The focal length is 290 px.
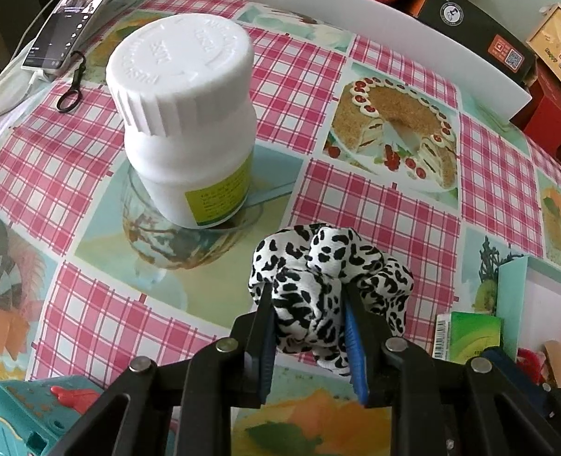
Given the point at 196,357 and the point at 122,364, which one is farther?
the point at 122,364

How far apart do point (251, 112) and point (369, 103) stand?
14.3 centimetres

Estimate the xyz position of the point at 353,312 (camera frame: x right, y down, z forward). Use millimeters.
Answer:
(25, 30, 94)

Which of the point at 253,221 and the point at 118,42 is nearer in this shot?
the point at 253,221

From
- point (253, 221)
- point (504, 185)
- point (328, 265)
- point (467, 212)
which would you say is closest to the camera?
point (328, 265)

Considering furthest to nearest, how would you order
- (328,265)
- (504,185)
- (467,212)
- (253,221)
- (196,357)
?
(504,185) → (467,212) → (253,221) → (328,265) → (196,357)

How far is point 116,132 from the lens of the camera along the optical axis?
172 mm

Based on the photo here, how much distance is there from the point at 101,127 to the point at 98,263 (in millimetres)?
101

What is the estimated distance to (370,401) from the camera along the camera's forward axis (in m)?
0.063

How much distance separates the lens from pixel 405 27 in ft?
0.814

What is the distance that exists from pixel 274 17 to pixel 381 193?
0.213m

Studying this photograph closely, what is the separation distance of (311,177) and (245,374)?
0.135 metres

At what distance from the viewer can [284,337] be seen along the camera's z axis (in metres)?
0.100

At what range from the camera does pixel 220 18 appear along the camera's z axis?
8.1 cm

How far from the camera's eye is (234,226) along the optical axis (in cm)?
16.4

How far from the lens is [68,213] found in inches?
5.81

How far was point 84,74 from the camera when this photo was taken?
183 mm

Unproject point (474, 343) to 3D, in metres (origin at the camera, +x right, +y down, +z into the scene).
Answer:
(0.112, 0.070, 0.130)

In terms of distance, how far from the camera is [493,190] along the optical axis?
0.203 meters

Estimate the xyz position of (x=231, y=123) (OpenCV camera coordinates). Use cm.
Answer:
(-1.8, -3.6, 9.3)

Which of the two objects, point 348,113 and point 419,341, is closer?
point 419,341

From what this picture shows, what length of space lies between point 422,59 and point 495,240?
0.774 feet

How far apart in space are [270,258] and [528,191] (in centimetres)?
28.3
